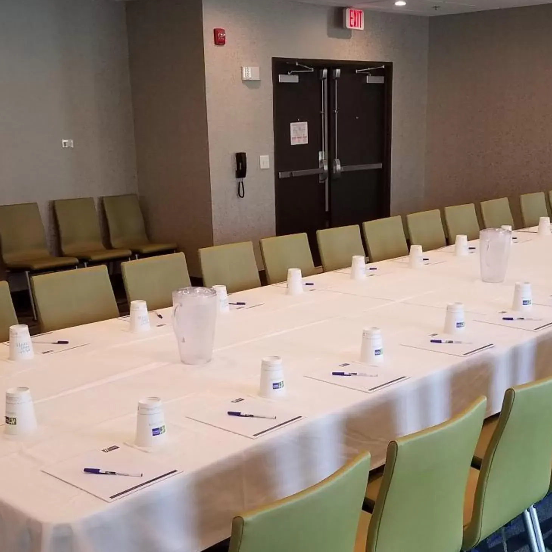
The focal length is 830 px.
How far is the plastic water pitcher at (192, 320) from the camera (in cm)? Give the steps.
Opposite edges: (194, 286), (194, 364)
True span ≈ 30.6 cm
Span in pixels = 364 - 286 = 78 px
Distance from the camera = focal length * true span / span in pixels = 830 * 30.6 / 78 = 325.6 cm
